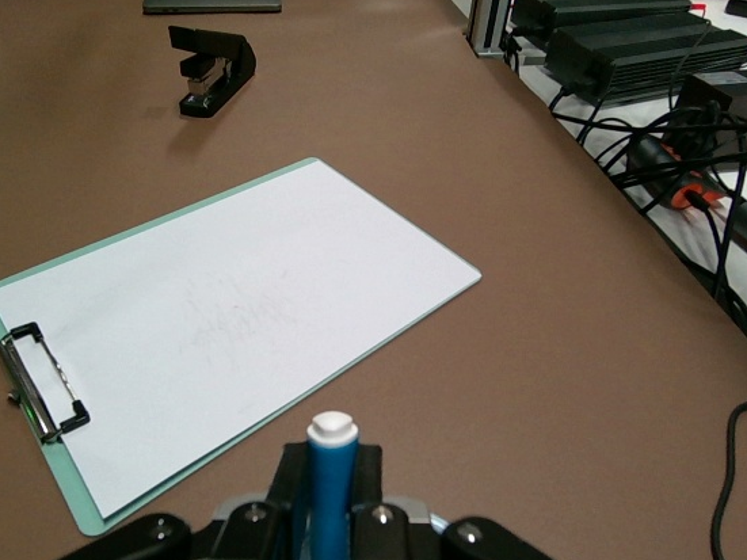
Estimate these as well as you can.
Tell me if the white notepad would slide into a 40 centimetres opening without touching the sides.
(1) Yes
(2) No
1

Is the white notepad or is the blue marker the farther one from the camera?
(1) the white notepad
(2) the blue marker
1

